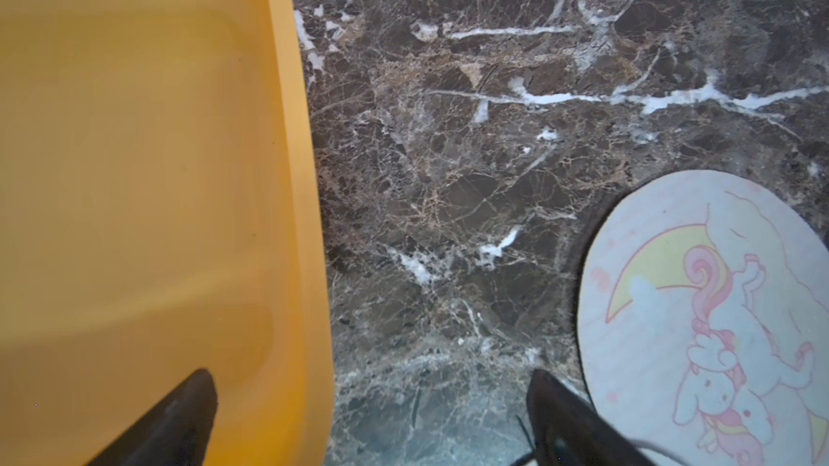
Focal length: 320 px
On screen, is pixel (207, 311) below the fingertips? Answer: no
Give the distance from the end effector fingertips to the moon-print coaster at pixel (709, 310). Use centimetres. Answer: 21.4 centimetres
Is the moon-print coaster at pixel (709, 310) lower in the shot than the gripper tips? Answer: no
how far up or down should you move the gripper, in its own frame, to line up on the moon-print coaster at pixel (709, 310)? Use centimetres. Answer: down: 4.6 centimetres
